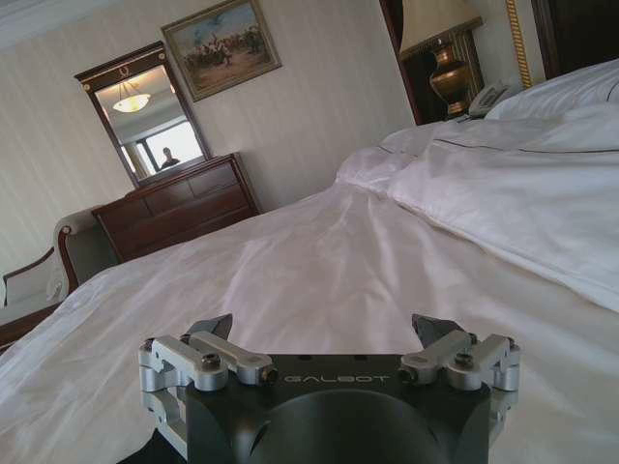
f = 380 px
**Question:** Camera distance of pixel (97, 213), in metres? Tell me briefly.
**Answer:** Looking through the camera, pixel (97, 213) is about 2.78 m away.

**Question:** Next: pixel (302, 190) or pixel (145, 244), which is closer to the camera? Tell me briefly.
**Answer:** Between pixel (302, 190) and pixel (145, 244), the one closer to the camera is pixel (145, 244).

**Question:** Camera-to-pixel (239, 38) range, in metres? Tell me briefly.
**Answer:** Relative to the camera, pixel (239, 38) sits at a depth of 3.00 m.

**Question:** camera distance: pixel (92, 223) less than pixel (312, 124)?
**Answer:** Yes

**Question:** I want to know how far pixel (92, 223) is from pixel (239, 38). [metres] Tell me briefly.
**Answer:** The vector from pixel (92, 223) to pixel (239, 38) has a length of 1.84 m.

